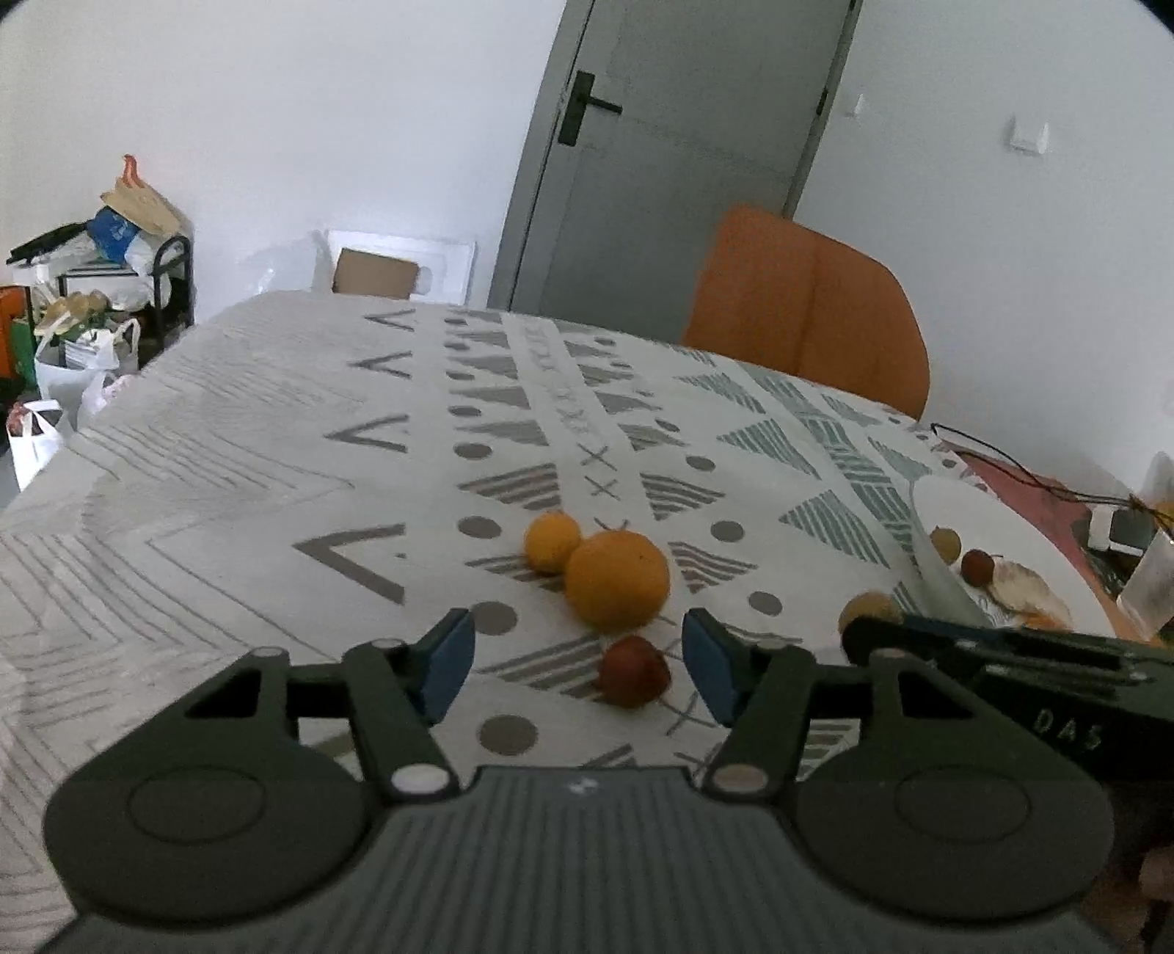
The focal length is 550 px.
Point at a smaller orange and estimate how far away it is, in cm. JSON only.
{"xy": [552, 538], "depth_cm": 21.2}
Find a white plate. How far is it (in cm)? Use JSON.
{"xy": [984, 521], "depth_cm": 33.0}
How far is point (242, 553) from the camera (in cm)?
17.4
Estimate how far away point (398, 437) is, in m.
0.260
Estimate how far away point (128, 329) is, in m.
1.040
